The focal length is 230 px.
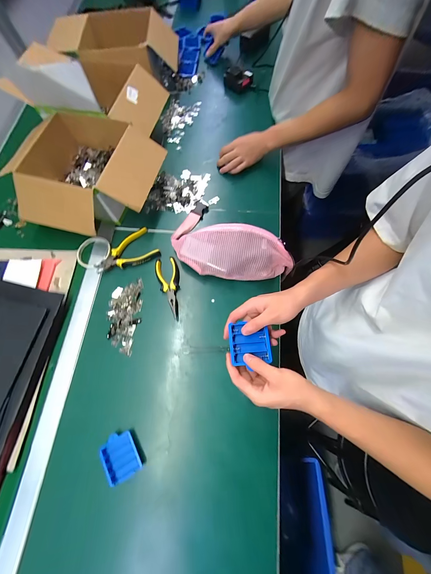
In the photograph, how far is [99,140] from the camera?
2.092 ft

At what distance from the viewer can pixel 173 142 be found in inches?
27.70

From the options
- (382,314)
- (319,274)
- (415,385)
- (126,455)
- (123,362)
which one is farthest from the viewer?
(123,362)

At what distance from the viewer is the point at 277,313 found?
358mm

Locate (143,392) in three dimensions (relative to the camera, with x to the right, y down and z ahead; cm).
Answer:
(-15.2, 22.4, 48.4)

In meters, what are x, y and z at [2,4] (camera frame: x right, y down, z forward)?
(-0.626, -0.832, 0.670)

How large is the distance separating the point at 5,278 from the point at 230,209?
22.89 inches

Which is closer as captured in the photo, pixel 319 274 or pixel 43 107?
pixel 319 274

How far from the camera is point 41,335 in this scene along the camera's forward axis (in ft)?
1.641

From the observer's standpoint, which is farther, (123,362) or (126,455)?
(123,362)

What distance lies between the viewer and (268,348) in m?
0.368

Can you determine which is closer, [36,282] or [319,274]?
[319,274]

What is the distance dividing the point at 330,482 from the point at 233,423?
104.1 centimetres

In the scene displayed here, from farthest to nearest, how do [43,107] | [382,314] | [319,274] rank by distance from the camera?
1. [43,107]
2. [319,274]
3. [382,314]

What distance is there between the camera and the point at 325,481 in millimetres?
1097

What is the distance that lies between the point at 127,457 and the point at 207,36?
109.6 centimetres

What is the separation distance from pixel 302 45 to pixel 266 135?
166mm

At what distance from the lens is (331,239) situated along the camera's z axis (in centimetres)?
129.7

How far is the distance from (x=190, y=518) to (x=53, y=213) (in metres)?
0.681

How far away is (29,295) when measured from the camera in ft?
1.693

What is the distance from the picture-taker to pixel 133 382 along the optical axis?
49.4cm

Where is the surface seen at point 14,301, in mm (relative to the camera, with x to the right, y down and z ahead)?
(-450, 31, 509)

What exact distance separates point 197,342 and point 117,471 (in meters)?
0.277
